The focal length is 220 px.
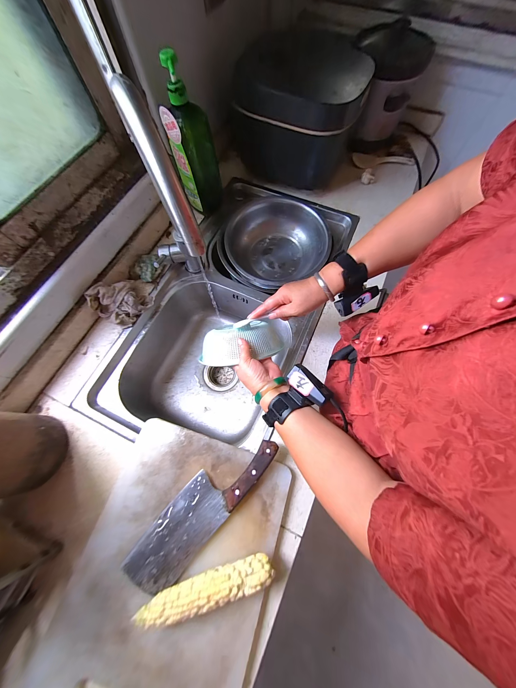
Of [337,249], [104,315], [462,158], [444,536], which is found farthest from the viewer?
[462,158]

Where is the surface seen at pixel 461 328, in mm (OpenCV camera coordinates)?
(139, -11, 152)

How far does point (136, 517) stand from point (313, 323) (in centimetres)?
49.9

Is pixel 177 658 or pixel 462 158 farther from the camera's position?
pixel 462 158

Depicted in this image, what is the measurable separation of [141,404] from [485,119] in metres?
1.278

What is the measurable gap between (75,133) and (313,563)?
5.822 ft

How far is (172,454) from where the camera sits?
41.4cm

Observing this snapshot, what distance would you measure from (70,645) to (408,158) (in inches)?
50.51

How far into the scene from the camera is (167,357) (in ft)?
2.229

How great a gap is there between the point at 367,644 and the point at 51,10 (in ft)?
6.346

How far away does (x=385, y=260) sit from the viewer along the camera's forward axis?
331 millimetres

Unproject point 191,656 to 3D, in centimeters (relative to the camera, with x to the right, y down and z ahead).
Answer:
(-9.5, 44.6, 31.8)

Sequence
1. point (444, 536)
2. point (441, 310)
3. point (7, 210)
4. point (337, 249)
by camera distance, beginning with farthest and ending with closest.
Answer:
point (337, 249), point (7, 210), point (441, 310), point (444, 536)

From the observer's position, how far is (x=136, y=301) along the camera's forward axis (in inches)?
20.36

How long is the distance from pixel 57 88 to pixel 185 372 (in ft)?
1.967

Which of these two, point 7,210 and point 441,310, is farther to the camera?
point 7,210

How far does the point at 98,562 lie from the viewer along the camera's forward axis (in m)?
0.359

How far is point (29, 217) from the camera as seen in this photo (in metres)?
0.387

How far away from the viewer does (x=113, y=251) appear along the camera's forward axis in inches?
20.00

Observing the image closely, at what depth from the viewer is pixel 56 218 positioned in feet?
1.372

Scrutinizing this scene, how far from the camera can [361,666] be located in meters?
0.864

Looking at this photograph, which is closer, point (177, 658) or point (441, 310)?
point (441, 310)

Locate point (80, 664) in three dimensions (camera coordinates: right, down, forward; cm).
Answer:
(-25.4, 45.9, 32.0)
